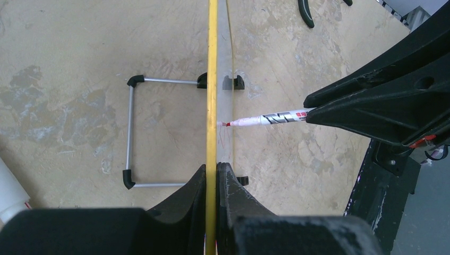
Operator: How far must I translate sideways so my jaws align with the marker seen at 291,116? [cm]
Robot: right 6.3
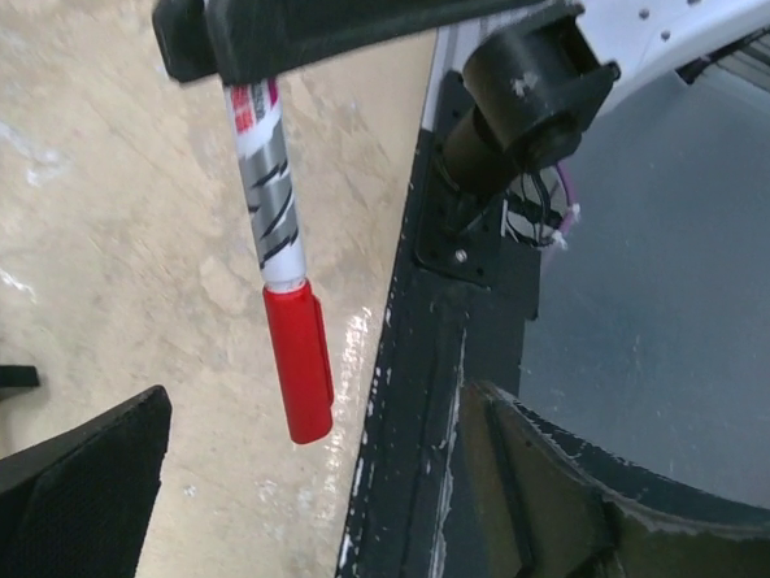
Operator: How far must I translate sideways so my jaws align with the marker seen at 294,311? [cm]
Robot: left 0.4
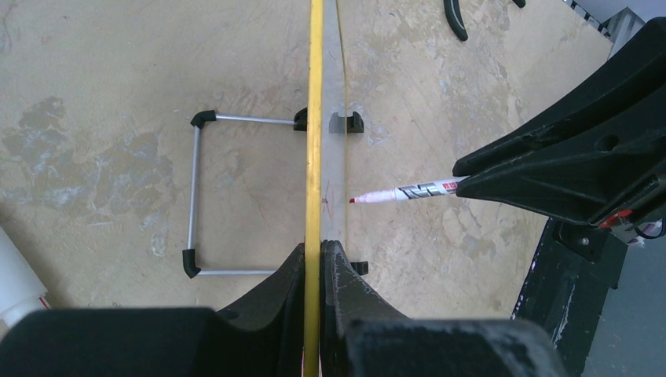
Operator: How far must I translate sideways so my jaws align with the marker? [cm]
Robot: right 7.4
